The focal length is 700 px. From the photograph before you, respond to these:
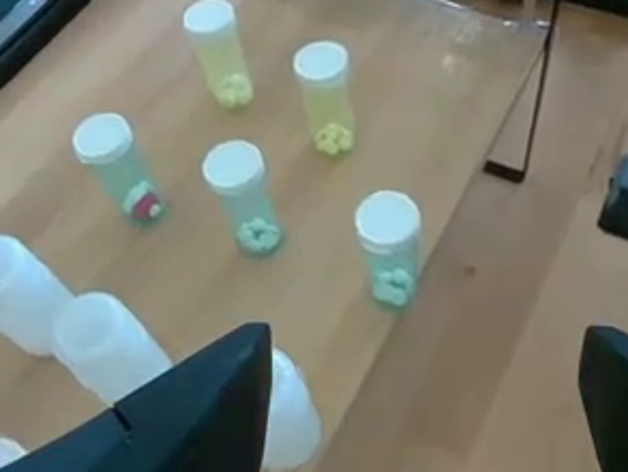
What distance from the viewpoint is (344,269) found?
343 millimetres

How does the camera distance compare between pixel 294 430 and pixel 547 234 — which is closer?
pixel 294 430

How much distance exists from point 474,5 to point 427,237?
0.384 m

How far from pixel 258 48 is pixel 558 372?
28.5 cm

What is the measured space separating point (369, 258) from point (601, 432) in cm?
20.5

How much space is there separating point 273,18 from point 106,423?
0.413 metres

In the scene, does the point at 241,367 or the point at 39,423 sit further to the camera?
the point at 39,423

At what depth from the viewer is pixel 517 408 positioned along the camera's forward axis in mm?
437

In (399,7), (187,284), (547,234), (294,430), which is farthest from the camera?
(547,234)

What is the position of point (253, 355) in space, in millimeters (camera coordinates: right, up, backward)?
(-8, -16, -95)

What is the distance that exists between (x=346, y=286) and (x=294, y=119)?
0.115m

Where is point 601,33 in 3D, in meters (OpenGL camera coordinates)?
(0.260, 0.183, -0.610)

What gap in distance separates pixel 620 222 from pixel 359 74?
0.612 ft

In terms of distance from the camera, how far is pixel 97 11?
2.344 feet

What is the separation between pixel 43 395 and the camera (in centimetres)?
32.9

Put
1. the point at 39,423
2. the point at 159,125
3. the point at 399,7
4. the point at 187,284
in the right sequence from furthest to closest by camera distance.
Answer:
the point at 399,7
the point at 159,125
the point at 187,284
the point at 39,423

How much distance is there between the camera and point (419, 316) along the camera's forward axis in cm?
48.2

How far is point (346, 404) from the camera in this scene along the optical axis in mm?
304

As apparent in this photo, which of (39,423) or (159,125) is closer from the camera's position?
(39,423)

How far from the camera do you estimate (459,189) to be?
1.176 ft

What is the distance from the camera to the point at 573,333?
45.9 cm

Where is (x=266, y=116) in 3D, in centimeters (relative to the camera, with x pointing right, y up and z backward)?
(-2.6, 6.9, -40.6)

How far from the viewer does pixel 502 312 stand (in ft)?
1.557
